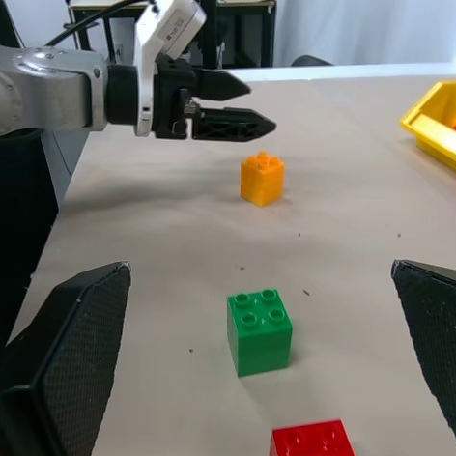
<question>Versus the orange-yellow cube at (261, 179), is the red cube at (313, 445) closer or farther in camera depth?</question>
<answer>closer</answer>
<question>In the image, should the green cube at (258, 330) move up or down to reach the red cube at (313, 445)?</question>
<answer>down</answer>
<question>Is the orange-yellow cube at (261, 179) under 0.098 meters across?</question>
<answer>yes</answer>
<question>With respect to the orange-yellow cube at (261, 179), where is the green cube at (258, 330) in depth from the camera: farther or closer?</question>
<answer>closer</answer>
<question>To reach the orange-yellow cube at (261, 179), which vertical direction in the picture must the green cube at (258, 330) travel?</question>
<answer>up</answer>
